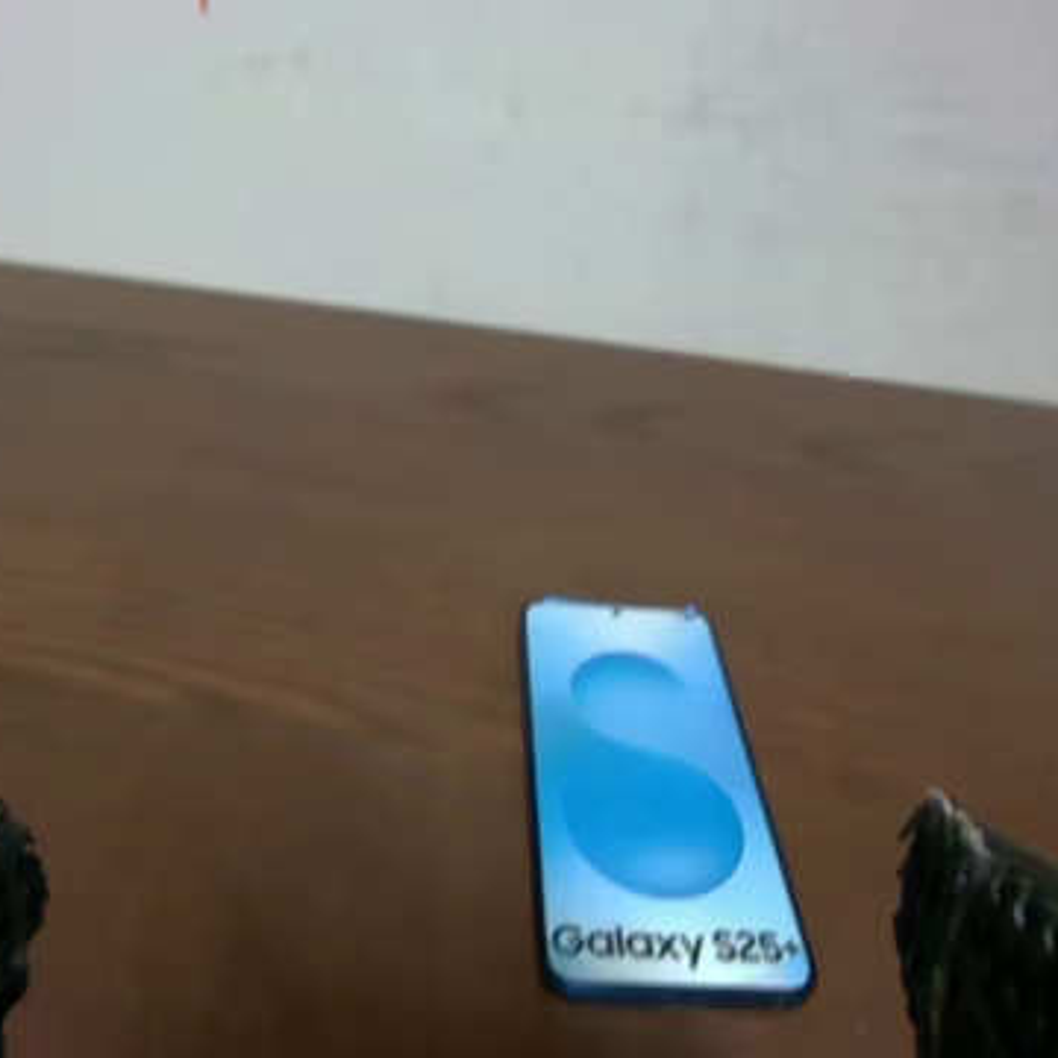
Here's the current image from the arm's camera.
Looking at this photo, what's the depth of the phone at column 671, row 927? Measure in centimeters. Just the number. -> 26.1
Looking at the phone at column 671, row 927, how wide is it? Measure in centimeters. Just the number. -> 7.4
